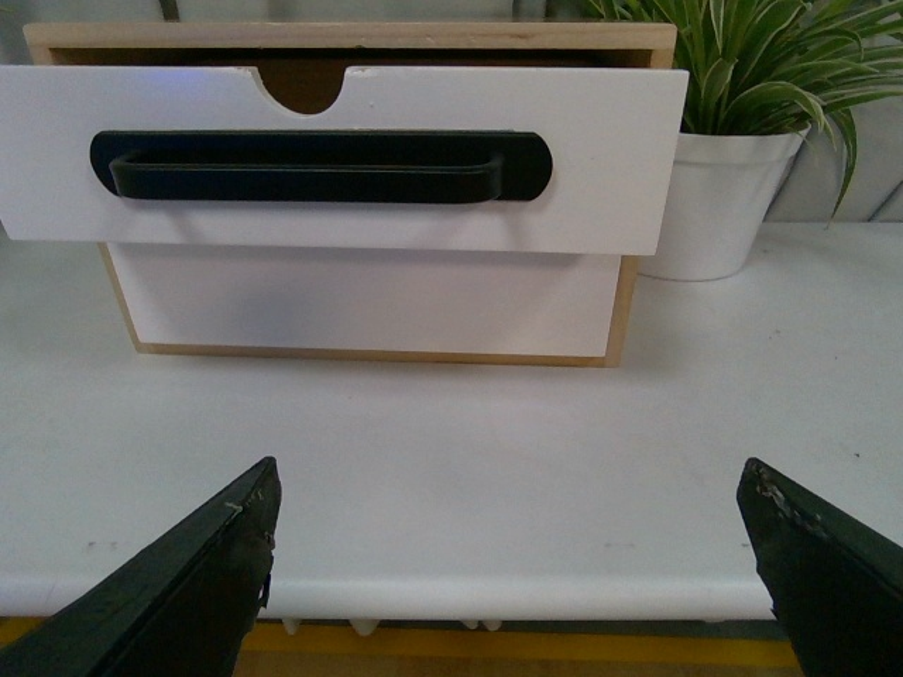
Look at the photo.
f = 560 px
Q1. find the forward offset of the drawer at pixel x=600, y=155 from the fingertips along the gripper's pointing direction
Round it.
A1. ~18 centimetres

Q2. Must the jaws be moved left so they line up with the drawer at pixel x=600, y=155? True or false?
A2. false

